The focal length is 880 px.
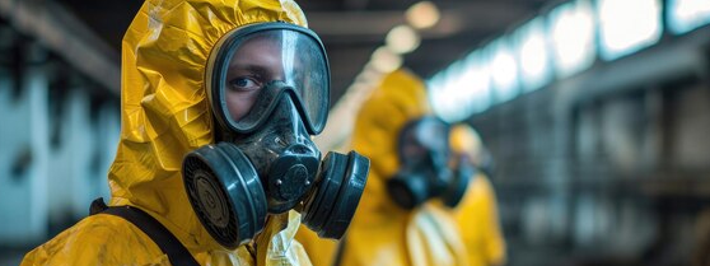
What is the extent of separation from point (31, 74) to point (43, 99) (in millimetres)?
751

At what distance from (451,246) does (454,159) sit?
1.04 meters

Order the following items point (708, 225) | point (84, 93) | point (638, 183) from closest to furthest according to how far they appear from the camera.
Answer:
point (708, 225) → point (638, 183) → point (84, 93)

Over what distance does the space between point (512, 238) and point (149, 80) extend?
1472cm

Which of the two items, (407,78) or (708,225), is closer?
(407,78)

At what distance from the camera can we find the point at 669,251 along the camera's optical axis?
9.08 metres

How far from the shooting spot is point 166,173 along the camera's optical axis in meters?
1.72

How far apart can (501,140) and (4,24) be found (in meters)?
12.8

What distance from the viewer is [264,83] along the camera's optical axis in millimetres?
1760

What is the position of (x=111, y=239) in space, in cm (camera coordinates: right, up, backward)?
(-46, -20, -165)

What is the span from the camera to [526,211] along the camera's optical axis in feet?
52.4

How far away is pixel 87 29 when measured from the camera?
1238 cm

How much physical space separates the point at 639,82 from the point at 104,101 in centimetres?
971

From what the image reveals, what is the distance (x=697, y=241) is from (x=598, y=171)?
11.3 feet

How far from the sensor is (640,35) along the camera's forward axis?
10129 mm

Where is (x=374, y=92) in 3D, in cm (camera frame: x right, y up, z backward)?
(10, 20, -425)

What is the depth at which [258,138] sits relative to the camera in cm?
171

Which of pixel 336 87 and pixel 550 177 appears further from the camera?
pixel 336 87

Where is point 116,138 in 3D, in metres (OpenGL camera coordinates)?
(-4.66, -0.10, -17.23)

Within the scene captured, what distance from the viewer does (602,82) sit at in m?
11.4

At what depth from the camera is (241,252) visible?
186 centimetres

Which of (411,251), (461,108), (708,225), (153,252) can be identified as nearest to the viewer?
(153,252)

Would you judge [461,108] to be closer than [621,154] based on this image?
No
